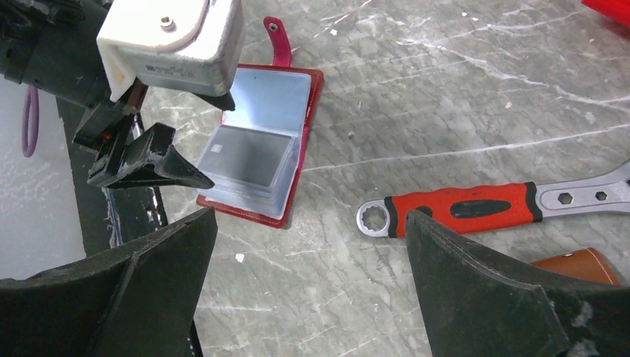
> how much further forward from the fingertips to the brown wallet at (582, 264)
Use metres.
0.010 m
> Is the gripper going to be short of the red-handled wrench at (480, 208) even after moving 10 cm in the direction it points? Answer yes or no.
no
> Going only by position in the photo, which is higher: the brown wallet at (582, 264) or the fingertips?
the fingertips
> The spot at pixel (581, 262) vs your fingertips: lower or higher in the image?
lower
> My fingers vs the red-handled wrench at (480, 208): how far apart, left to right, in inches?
right: 4.8 in
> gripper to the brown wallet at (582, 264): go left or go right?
right
